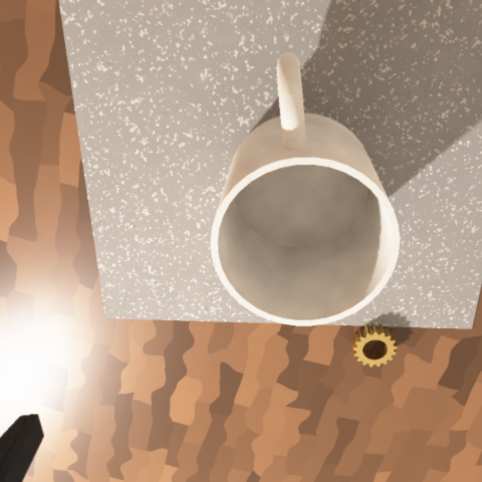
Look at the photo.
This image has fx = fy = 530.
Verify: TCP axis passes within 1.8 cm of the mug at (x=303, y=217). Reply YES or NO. NO
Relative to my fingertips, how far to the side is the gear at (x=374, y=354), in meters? Lining my fingers up with the gear at (x=374, y=354) takes a sideways move of 0.068 m to the right.
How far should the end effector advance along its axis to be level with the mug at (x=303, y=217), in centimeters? The remaining forward travel before the fingers are even with the mug at (x=303, y=217) is 19.3 cm.
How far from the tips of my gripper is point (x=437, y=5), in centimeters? Straight-line range from the fingertips to point (x=437, y=5): 22.8 cm.
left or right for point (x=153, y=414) With the gripper as reference, point (x=153, y=414) sits to the left.
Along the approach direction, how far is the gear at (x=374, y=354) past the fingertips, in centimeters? The remaining forward travel before the fingers are even with the gear at (x=374, y=354) is 18.8 cm.
